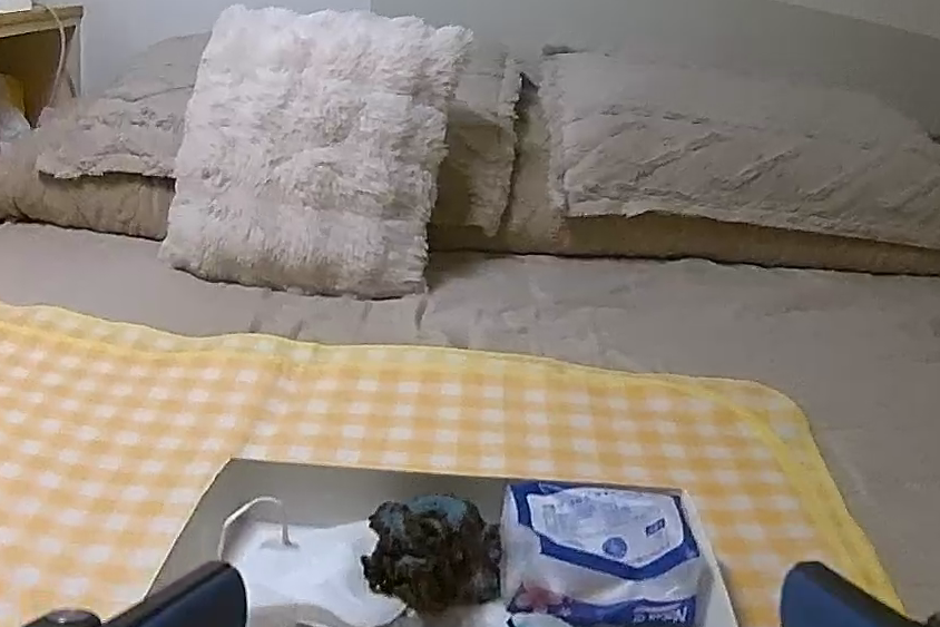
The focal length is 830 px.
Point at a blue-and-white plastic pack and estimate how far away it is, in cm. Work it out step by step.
Position in the image: (586, 552)
Opposite edges: (502, 548), (707, 566)
Size in pixels = √((707 − 502)² + (566 − 548)²) = 206 px
Actual size ≈ 12.1 cm
Depth = focal length × actual size ÷ size in pixels = 830 × 12.1 ÷ 206 = 48.8 cm
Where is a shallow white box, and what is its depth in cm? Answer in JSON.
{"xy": [320, 492], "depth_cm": 54.7}
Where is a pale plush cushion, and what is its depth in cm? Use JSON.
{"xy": [313, 145], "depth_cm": 95.0}
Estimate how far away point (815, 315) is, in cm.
100.7
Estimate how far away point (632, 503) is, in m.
0.51
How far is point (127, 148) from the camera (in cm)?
104.2
